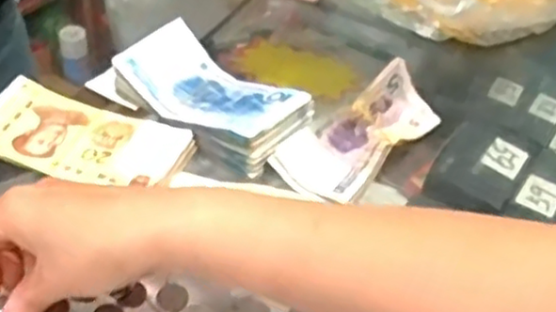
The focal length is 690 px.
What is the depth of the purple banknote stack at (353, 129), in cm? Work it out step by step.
Edge pixels: (291, 188), (419, 93)
Physical span ~ 11.4 cm
Apparent span = sqrt((419 - 291)**2 + (188 - 93)**2) = 159 px
Depth = focal length * physical span / apparent span = 690 * 11.4 / 159 = 49.5 cm
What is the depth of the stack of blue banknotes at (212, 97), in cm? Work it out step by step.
Edge pixels: (134, 43), (284, 140)
Physical span ~ 13.2 cm
Apparent span = sqrt((284 - 134)**2 + (140 - 43)**2) = 179 px
Depth = focal length * physical span / apparent span = 690 * 13.2 / 179 = 50.9 cm
